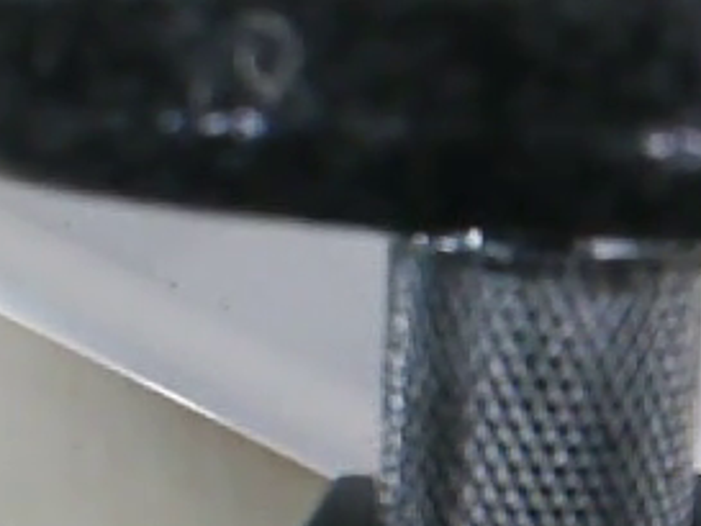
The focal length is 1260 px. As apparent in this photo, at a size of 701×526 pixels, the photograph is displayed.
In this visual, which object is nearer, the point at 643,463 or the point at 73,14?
the point at 73,14

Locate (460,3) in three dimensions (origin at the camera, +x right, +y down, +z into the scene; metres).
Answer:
(0.005, -0.013, 0.061)

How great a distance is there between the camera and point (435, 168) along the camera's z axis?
6.2 centimetres

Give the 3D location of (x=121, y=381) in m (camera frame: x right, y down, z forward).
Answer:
(-0.044, 0.023, 0.257)

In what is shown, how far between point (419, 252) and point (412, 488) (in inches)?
0.68

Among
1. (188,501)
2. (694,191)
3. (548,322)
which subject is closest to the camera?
(694,191)

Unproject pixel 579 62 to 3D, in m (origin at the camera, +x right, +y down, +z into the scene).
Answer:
(0.011, -0.010, 0.059)

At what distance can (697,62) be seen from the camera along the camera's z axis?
0.059 meters

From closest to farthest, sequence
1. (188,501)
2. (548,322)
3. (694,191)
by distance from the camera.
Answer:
(694,191) < (548,322) < (188,501)

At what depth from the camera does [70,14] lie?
65mm

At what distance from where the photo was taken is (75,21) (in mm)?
65

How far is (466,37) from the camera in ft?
0.198

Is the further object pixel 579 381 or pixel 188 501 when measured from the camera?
pixel 188 501

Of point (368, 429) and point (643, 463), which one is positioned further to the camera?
point (368, 429)

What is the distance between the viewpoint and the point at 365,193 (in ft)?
0.207

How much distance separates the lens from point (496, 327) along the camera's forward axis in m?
0.085

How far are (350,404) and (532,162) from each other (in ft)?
0.627

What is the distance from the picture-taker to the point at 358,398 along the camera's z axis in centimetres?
24.9

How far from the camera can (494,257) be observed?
0.084 metres

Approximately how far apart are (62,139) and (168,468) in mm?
189
